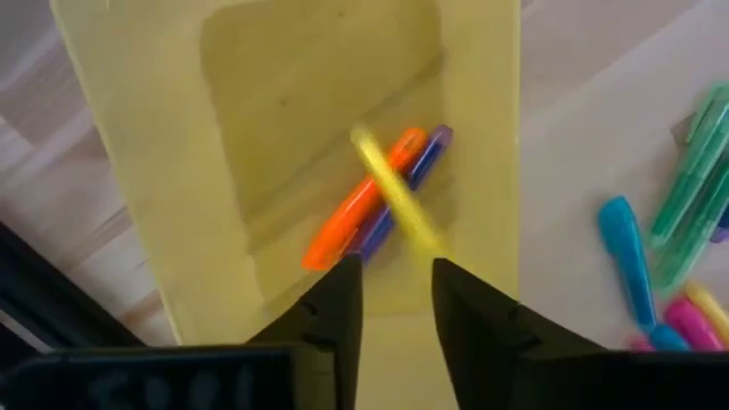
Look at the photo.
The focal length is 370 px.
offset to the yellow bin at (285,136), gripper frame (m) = 0.05 to the left; 0.03 up; 0.08 forward
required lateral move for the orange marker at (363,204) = left
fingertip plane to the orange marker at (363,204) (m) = 0.07
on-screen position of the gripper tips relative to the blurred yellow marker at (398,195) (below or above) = below
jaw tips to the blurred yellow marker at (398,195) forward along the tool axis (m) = 0.07
